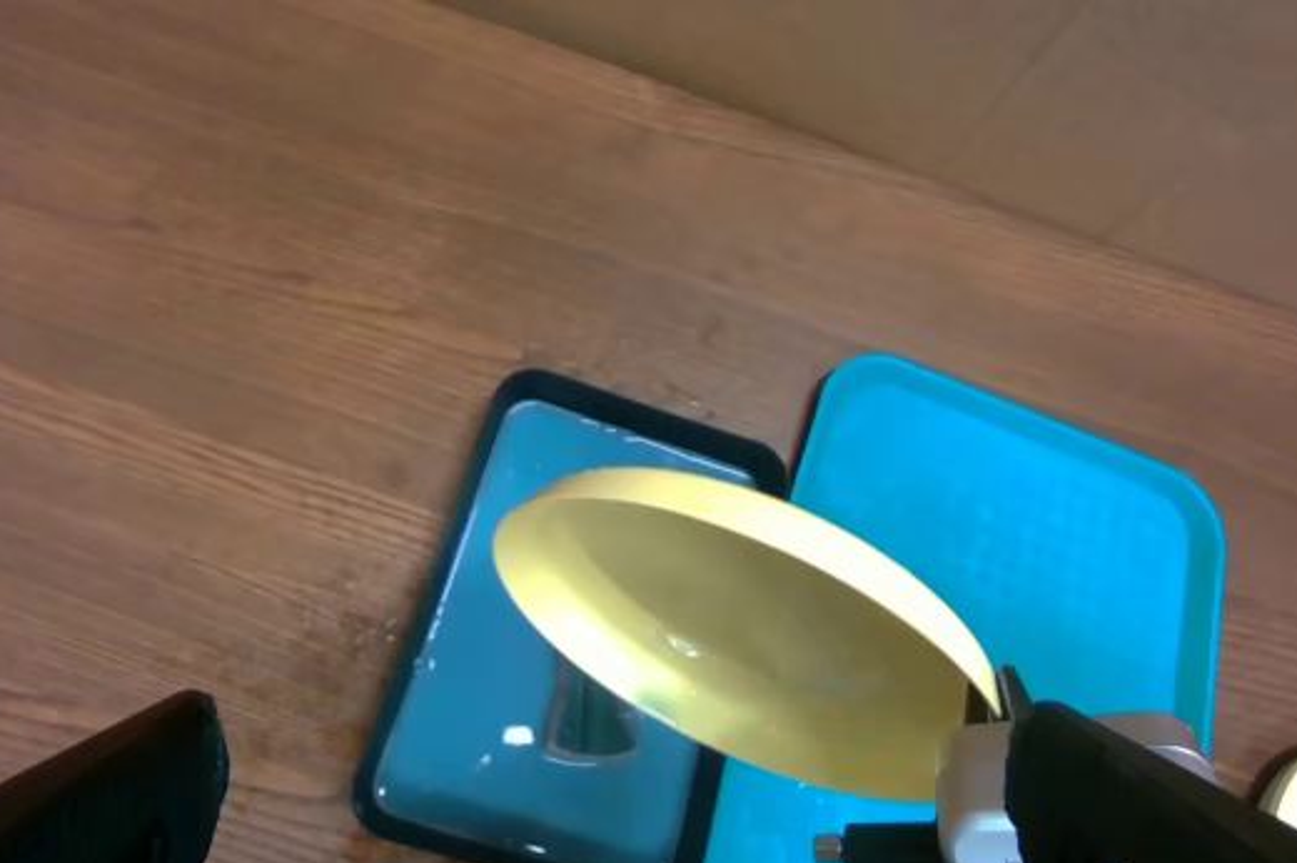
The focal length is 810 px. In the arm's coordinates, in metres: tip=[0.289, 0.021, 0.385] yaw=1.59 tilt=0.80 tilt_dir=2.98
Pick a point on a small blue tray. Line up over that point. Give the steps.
Small blue tray: at (442, 724)
Going straight down, the gripper lands at: (492, 728)
Gap right in the image ≈ -0.028 m
Gap up in the image ≈ 0.003 m
Image right, in the arm's axes = (cos(yaw), sin(yaw)) = (cos(1.59), sin(1.59)) = (-0.019, 1.000)
Image up, in the arm's axes = (-sin(yaw), cos(yaw)) = (-1.000, -0.019)
Move = gap right * image right + gap up * image up = -0.028 * (-0.019, 1.000) + 0.003 * (-1.000, -0.019) = (-0.002, -0.028) m
Goal = tip + move = (0.289, 0.021) + (-0.002, -0.028) = (0.287, -0.007) m
Length of the move = sqrt((-0.002)^2 + (-0.028)^2) = 0.028 m
Lined up before the move (within 0.02 m)? 0.028 >= 0.02, so no
